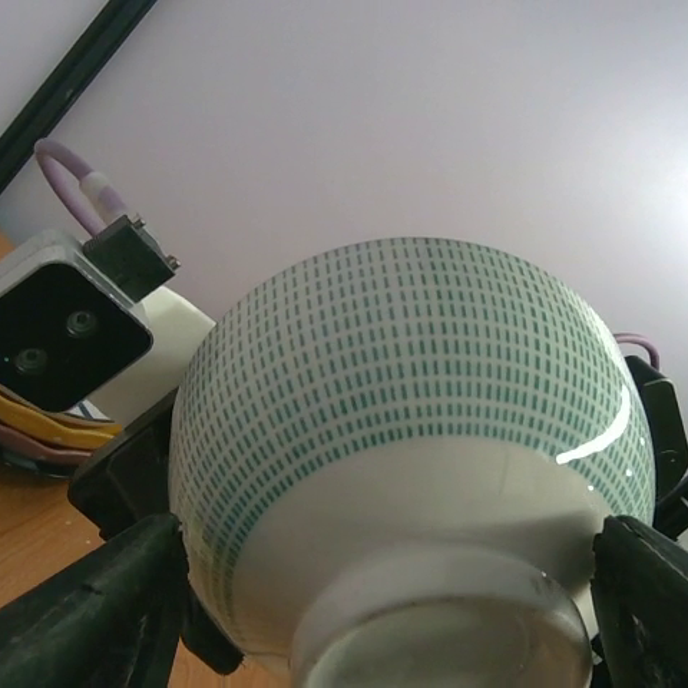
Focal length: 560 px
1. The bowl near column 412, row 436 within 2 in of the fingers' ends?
yes
